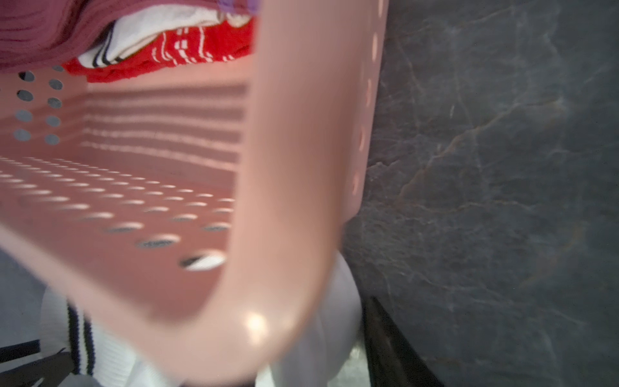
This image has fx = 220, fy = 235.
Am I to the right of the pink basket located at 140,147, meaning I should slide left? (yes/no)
yes

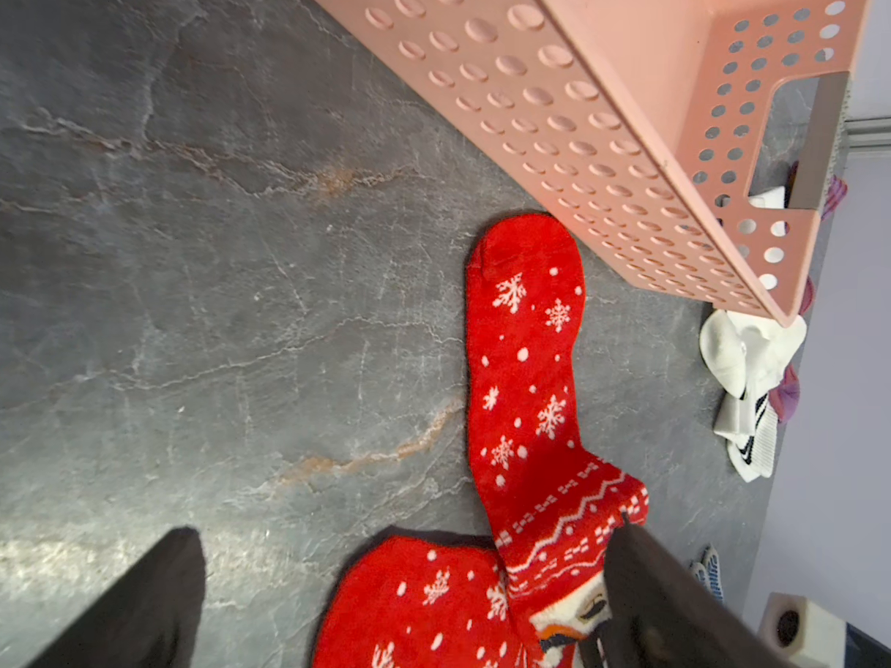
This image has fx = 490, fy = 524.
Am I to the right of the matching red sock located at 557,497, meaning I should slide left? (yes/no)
no

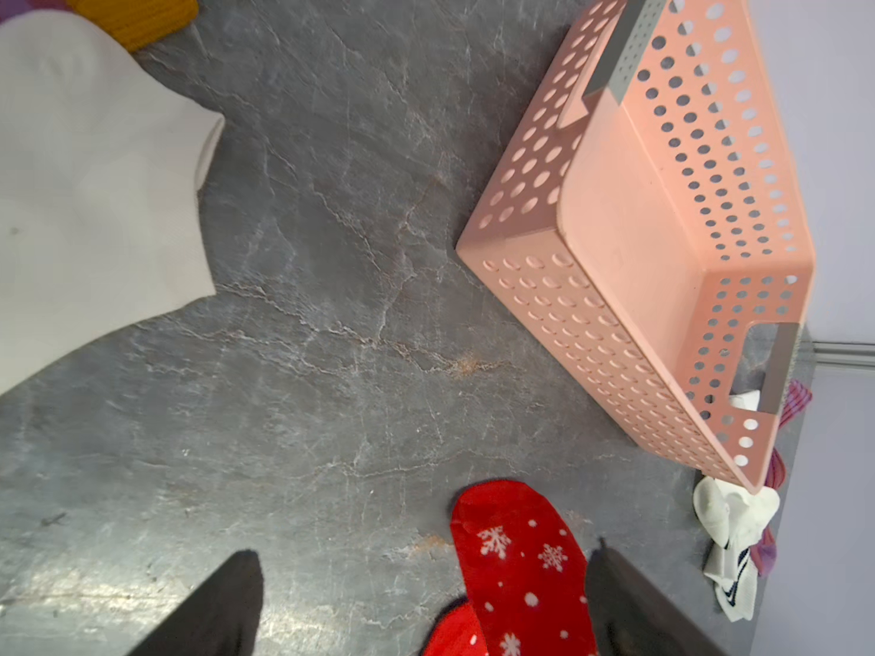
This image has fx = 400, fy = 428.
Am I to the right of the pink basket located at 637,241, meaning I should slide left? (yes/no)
no

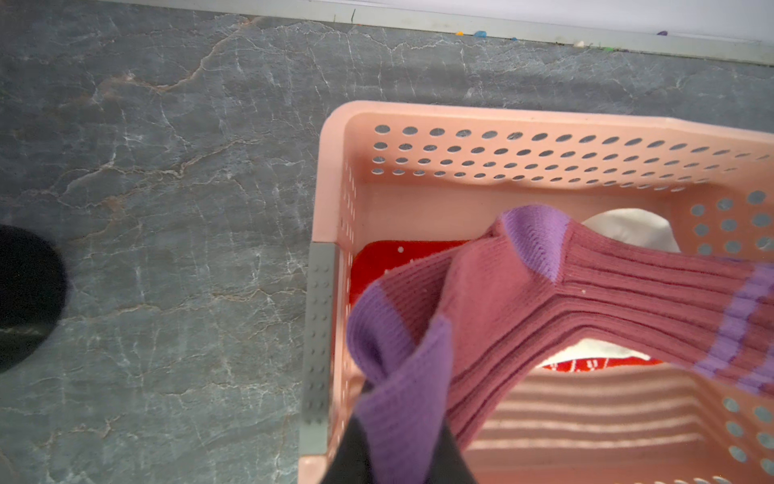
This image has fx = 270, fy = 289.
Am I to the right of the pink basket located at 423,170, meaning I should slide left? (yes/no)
no

